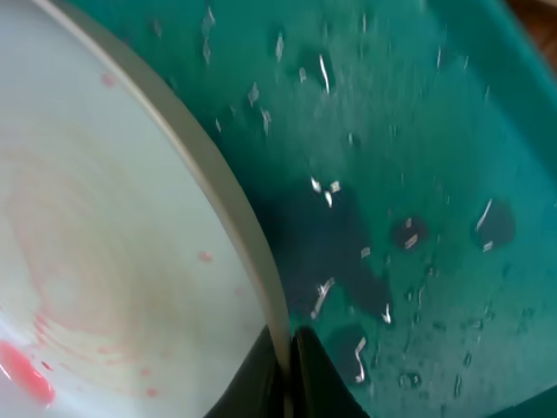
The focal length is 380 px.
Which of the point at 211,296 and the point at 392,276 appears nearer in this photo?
the point at 211,296

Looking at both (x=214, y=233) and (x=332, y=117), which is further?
(x=332, y=117)

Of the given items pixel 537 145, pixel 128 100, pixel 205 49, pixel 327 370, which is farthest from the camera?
pixel 205 49

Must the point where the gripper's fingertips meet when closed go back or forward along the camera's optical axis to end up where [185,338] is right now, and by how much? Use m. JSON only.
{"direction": "forward", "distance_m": 0.026}

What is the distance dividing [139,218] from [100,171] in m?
0.02

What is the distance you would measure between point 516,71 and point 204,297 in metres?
0.14

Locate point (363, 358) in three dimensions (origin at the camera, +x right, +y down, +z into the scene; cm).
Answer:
(3.8, 6.5, 16.4)

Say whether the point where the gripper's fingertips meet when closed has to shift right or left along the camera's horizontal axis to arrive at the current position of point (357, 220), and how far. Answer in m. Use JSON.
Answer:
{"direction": "right", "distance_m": 0.032}

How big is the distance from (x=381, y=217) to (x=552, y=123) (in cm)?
7.2

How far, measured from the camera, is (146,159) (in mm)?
98

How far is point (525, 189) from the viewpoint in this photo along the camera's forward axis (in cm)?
14.8

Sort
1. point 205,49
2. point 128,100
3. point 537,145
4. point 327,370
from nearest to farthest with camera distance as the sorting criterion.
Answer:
point 327,370
point 128,100
point 537,145
point 205,49

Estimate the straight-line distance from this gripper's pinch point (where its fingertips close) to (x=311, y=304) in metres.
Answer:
0.07

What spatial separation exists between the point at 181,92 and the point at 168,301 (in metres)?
0.10

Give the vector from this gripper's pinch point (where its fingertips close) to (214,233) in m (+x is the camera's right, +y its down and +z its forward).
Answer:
(-0.019, -0.028, 0.004)

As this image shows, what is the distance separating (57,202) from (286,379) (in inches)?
3.46

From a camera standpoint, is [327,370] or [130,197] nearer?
[327,370]

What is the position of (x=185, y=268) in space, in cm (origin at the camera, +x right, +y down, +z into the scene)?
(-2.7, 1.7, 10.9)

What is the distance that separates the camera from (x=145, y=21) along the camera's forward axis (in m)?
0.17

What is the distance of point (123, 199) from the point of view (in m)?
0.11

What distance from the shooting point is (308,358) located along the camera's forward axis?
0.238 feet

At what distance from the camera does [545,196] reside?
0.15 m

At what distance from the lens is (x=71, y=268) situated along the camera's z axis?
4.95 inches

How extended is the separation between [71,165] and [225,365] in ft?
0.24

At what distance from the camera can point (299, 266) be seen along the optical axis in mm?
166

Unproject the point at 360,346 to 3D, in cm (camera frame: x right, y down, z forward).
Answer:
(3.6, 6.0, 16.4)

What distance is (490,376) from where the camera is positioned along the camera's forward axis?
155 mm
